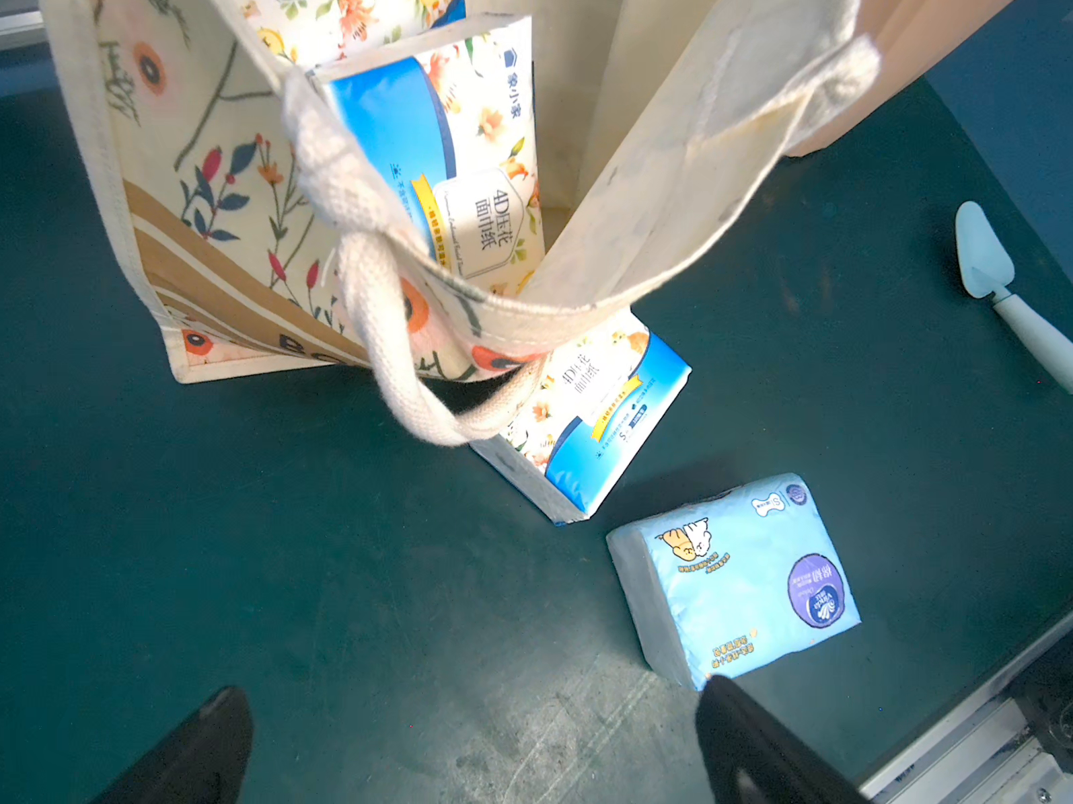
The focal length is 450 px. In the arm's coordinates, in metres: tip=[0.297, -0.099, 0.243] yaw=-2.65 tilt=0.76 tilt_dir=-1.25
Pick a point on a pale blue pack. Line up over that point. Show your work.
Pale blue pack: at (741, 577)
Where the gripper would land: (419, 596)
Error right in the image ≈ 0.202 m
Error up in the image ≈ 0.011 m
Image right, in the arm's axes = (cos(yaw), sin(yaw)) = (cos(-2.65), sin(-2.65)) = (-0.882, -0.472)
Image up, in the arm's axes = (-sin(yaw), cos(yaw)) = (0.472, -0.882)
Move = error right × image right + error up × image up = 0.202 × (-0.882, -0.472) + 0.011 × (0.472, -0.882) = (-0.173, -0.105) m
New position = tip + move = (0.297, -0.099) + (-0.173, -0.105) = (0.124, -0.204) m
Length of the move = √((-0.173)² + (-0.105)²) = 0.202 m
Already lined up (within 0.02 m)? 0.202 ≥ 0.02, so no
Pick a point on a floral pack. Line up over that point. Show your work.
Floral pack: at (593, 417)
Where the gripper would land: (419, 596)
Error right in the image ≈ 0.104 m
Error up in the image ≈ 0.102 m
Image right, in the arm's axes = (cos(yaw), sin(yaw)) = (cos(-2.65), sin(-2.65)) = (-0.882, -0.472)
Image up, in the arm's axes = (-sin(yaw), cos(yaw)) = (0.472, -0.882)
Move = error right × image right + error up × image up = 0.104 × (-0.882, -0.472) + 0.102 × (0.472, -0.882) = (-0.044, -0.139) m
New position = tip + move = (0.297, -0.099) + (-0.044, -0.139) = (0.253, -0.238) m
Length of the move = √((-0.044)² + (-0.139)²) = 0.146 m
Already lined up (within 0.02 m)? 0.146 ≥ 0.02, so no
